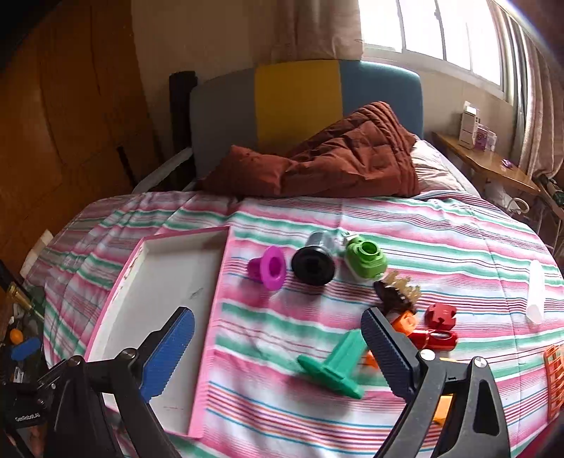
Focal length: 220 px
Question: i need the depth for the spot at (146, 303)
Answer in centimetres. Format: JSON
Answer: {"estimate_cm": 27.5}

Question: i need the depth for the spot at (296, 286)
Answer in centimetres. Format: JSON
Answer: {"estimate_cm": 28.2}

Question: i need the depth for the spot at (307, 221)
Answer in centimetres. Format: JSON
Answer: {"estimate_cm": 38.0}

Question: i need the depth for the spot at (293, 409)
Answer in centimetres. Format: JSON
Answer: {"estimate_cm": 16.7}

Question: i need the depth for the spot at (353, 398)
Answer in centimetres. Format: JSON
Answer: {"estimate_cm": 15.9}

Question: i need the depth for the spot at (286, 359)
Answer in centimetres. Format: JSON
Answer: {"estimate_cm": 20.9}

